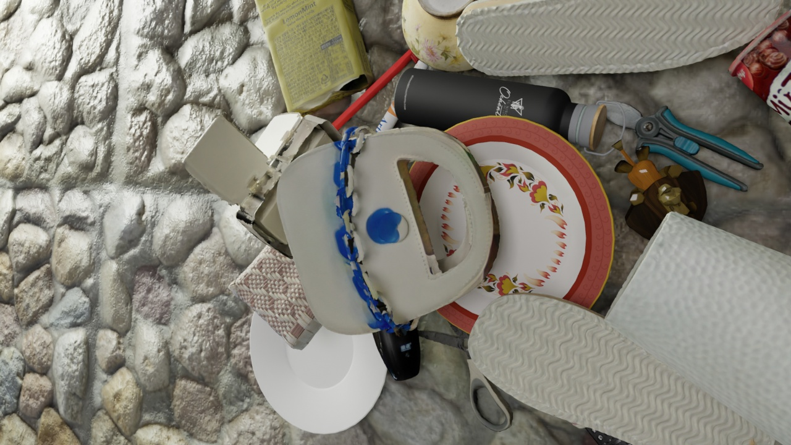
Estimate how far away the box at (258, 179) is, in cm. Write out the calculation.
Edge pixels: (311, 114), (260, 240)
Physical span parallel to the image plane ≈ 14.6 cm
Span in the image = √((311 − 260)² + (240 − 114)²) = 136 px
Focal length ≈ 570 px
Distance = focal length × physical span ÷ span in the image = 570 × 14.6 ÷ 136 = 61.2 cm
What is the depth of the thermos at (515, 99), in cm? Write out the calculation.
Edge pixels: (394, 95), (606, 121)
Physical span parallel to the image plane ≈ 21.6 cm
Span in the image = √((606 − 394)² + (121 − 95)²) = 214 px
Distance = focal length × physical span ÷ span in the image = 570 × 21.6 ÷ 214 = 57.5 cm
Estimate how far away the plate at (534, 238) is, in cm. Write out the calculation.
Edge pixels: (497, 116), (533, 293)
Physical span parallel to the image plane ≈ 18.2 cm
Span in the image = √((533 − 497)² + (293 − 116)²) = 181 px
Distance = focal length × physical span ÷ span in the image = 570 × 18.2 ÷ 181 = 57.3 cm
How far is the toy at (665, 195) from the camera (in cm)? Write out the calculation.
Edge pixels: (648, 146), (648, 239)
Physical span parallel to the image plane ≈ 8.2 cm
Span in the image = 239 − 146 = 93 px
Distance = focal length × physical span ÷ span in the image = 570 × 8.2 ÷ 93 = 50.3 cm
